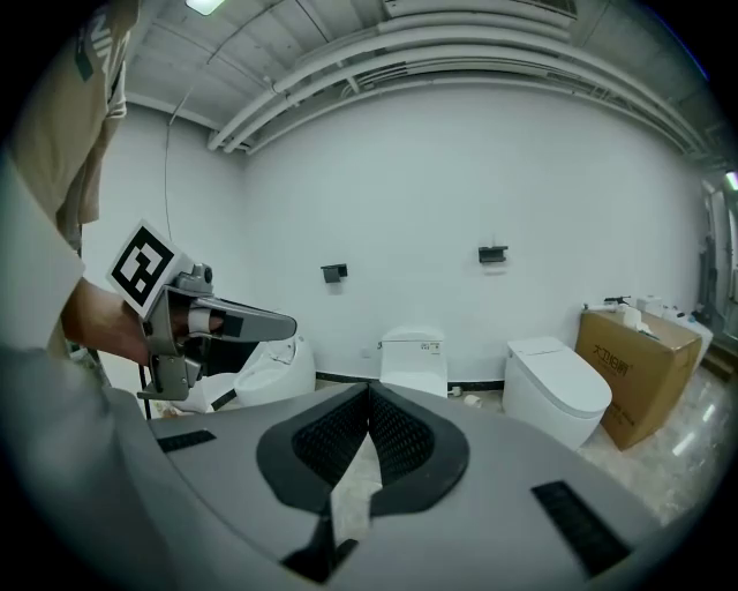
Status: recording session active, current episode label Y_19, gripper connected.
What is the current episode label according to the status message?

The current episode label is Y_19.

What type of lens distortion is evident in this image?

Wide-angle fisheye distortion

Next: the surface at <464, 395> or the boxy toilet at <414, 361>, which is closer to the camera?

The boxy toilet at <414, 361> sits closer.

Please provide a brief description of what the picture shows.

The picture shows a fisheye view over a grey and black gripper in a white-walled room with toilets, a cardboard box and exposed ceiling pipes, while a person at the left holds another gripper device.

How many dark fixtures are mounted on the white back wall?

Two fixtures

